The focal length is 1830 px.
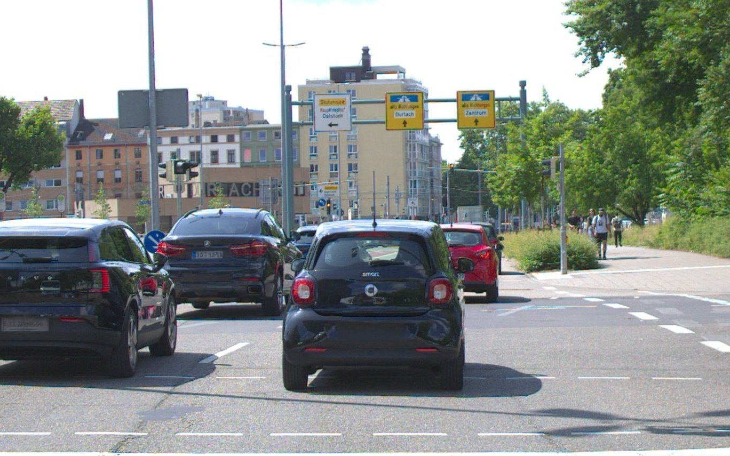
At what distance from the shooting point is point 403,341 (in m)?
16.0

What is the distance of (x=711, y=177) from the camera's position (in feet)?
226

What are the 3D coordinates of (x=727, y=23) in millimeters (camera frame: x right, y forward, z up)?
(10680, 53951, 5974)

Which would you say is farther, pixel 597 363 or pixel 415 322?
pixel 597 363

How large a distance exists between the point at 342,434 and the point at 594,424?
2091mm

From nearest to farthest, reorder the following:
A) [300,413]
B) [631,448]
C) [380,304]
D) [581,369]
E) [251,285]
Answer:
1. [631,448]
2. [300,413]
3. [380,304]
4. [581,369]
5. [251,285]

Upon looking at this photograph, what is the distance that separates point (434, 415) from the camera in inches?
578

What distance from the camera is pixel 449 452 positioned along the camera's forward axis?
12.2 metres

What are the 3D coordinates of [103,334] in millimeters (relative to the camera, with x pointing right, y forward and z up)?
(-2406, 16839, -974)

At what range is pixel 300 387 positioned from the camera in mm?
16171

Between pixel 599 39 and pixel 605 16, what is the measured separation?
3439 mm

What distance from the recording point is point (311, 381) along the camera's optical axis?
16.1m

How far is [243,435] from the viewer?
13.1 meters

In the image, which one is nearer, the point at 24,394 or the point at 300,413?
the point at 300,413

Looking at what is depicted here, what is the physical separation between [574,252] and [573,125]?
34.3 ft

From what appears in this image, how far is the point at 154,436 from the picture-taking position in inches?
513

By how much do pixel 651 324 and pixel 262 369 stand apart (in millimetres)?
8519

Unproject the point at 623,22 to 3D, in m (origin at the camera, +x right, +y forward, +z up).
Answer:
(10.01, 70.92, 7.91)

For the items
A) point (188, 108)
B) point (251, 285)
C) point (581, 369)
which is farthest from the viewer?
point (188, 108)

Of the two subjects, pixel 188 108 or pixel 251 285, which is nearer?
pixel 251 285

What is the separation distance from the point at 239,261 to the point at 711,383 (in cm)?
1119

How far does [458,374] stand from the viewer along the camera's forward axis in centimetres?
1601

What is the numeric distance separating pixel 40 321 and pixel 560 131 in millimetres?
46823
